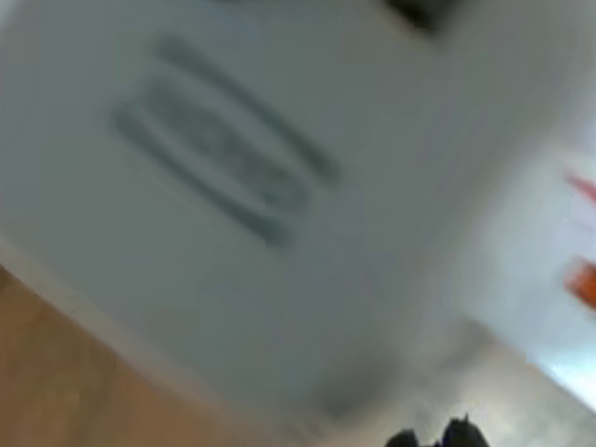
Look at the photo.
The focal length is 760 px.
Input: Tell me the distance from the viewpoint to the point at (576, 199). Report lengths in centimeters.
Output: 8.9
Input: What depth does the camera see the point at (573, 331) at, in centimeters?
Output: 9.4
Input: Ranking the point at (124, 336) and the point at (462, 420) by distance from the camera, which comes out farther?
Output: point at (462, 420)
